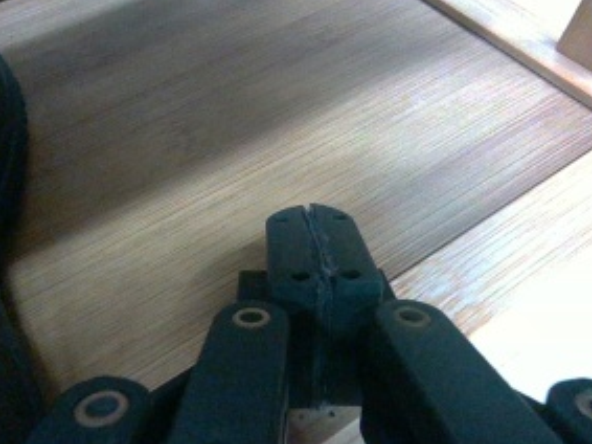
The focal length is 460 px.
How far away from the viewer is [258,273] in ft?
0.302

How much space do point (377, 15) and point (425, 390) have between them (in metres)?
0.155

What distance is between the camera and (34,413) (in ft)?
0.268

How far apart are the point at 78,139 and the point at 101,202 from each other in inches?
1.12

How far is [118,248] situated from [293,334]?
6.6cm

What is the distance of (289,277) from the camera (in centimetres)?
7.9

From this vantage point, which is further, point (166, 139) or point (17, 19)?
point (17, 19)

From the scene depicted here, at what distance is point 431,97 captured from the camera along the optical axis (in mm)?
152

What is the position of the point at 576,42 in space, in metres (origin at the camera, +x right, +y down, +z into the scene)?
(0.087, -0.056, 0.149)

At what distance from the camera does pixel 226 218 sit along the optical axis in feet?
0.415

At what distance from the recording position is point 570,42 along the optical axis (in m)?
0.150

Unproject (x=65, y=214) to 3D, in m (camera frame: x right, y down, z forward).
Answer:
(-0.067, -0.002, 0.127)

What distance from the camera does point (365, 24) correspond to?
17.3 centimetres

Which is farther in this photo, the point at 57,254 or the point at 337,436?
the point at 57,254

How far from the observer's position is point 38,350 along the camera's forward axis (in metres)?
0.105

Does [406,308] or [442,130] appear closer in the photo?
[406,308]

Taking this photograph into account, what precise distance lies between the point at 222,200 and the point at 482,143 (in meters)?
0.079
